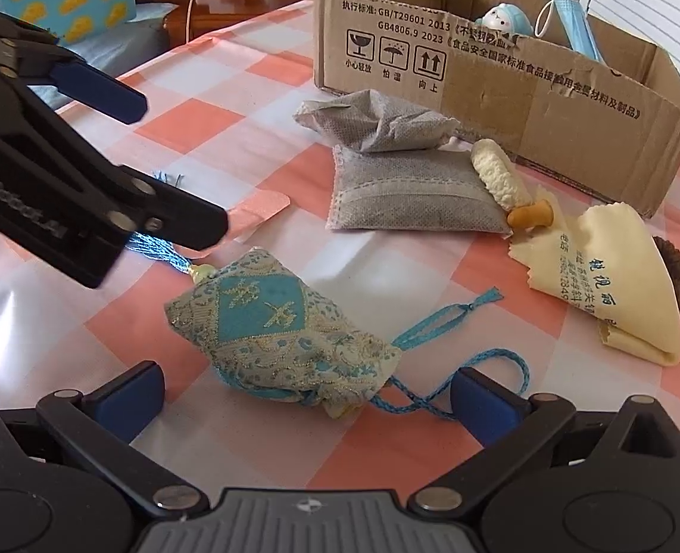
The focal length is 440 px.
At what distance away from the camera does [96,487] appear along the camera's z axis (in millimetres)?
54

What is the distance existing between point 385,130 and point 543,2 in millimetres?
321

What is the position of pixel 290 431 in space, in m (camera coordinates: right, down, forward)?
(-0.016, 0.052, 0.141)

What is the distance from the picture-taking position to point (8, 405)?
132 millimetres

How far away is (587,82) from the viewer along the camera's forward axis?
7.86 inches

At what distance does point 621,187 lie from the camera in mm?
225

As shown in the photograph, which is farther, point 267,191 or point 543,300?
point 267,191

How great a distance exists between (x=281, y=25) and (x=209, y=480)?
1.402 ft

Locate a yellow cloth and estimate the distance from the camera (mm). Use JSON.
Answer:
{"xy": [616, 286], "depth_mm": 179}

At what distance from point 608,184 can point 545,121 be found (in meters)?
0.054

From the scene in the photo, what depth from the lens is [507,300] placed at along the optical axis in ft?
0.616

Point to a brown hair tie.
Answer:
(674, 269)

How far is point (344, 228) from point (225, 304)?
0.081 m

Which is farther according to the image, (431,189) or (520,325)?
(431,189)

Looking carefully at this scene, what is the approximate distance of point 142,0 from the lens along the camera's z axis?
741 millimetres

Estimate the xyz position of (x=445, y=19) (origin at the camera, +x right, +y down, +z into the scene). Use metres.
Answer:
(0.064, -0.148, 0.221)

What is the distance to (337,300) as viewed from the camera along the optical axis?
0.181 m

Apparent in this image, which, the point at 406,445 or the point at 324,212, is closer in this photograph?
the point at 406,445

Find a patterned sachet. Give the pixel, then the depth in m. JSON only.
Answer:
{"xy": [282, 334], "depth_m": 0.139}

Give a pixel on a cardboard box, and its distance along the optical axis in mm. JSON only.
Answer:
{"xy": [591, 120], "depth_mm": 211}

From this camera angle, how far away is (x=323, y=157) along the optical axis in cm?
25.0
